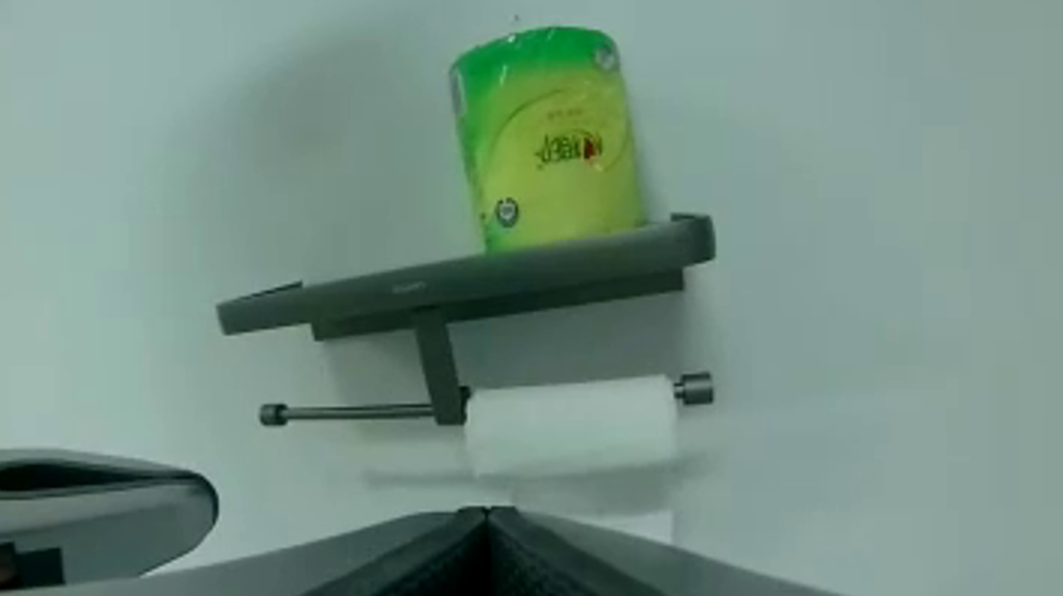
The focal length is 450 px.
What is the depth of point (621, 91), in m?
0.219
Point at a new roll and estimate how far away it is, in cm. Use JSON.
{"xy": [555, 142], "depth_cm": 20.1}
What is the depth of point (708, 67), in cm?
25.2
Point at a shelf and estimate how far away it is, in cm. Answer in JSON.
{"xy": [477, 283], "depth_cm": 21.1}
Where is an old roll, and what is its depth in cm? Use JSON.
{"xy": [573, 423], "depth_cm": 21.5}
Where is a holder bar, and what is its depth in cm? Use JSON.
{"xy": [357, 411], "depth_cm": 26.7}
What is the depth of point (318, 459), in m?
0.374
